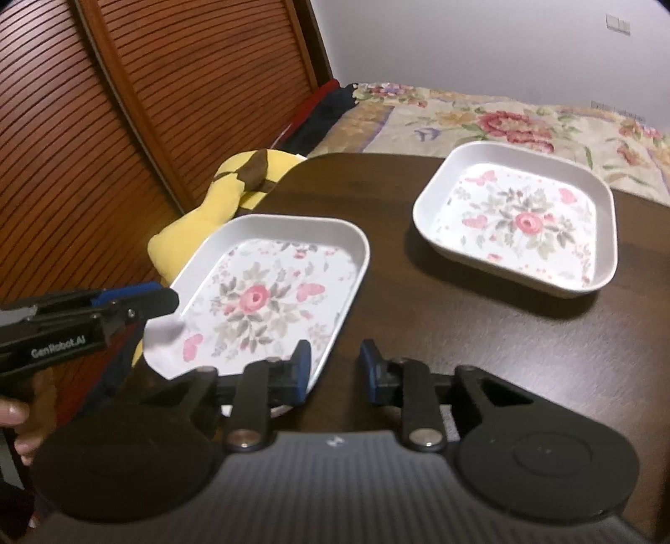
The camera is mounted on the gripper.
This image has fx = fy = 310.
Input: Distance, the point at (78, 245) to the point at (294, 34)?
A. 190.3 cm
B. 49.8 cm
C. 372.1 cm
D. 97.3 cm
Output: D. 97.3 cm
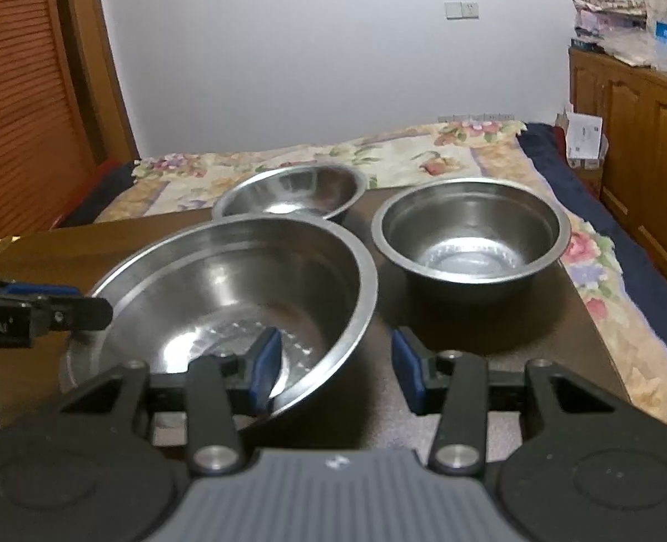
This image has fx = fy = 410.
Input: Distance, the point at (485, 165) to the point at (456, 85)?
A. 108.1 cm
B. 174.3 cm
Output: A. 108.1 cm
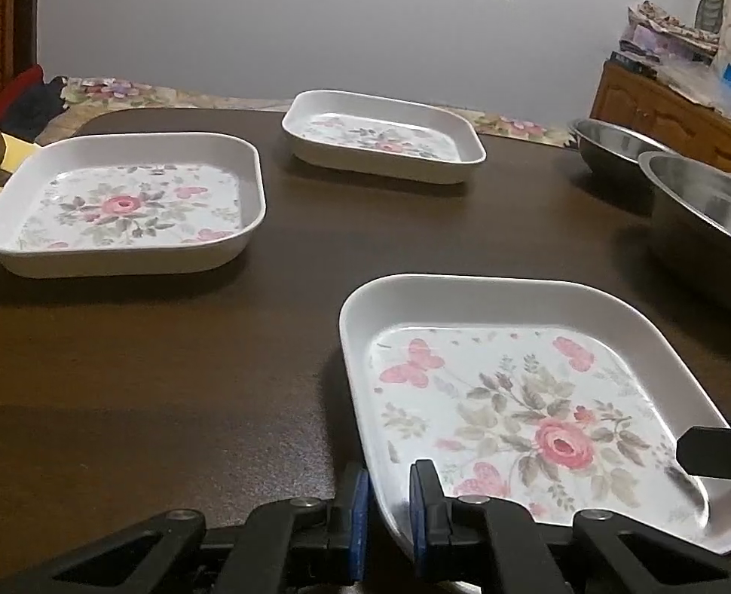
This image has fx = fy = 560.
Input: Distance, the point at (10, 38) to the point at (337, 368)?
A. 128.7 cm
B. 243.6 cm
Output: A. 128.7 cm
